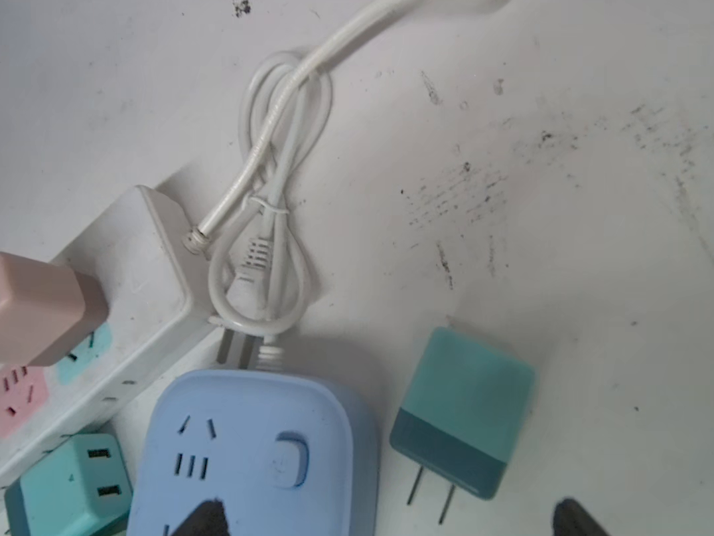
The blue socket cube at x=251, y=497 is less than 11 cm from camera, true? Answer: Nope
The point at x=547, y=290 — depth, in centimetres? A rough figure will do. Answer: Approx. 18 cm
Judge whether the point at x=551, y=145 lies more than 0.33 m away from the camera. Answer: Nope
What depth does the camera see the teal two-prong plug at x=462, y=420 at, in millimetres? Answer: Approx. 153 mm
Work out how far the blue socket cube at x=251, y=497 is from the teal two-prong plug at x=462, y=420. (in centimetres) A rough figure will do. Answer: Approx. 8 cm
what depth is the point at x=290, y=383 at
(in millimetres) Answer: Approx. 178 mm
